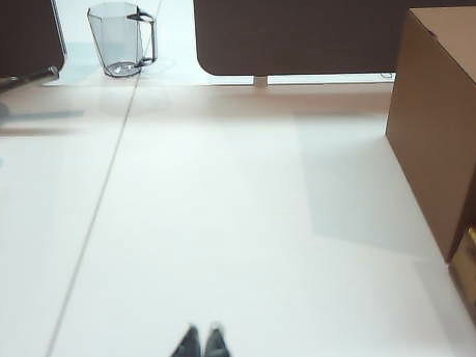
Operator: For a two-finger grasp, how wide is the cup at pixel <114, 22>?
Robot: 9.9 centimeters
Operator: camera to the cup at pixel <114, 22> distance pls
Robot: 73.7 centimeters
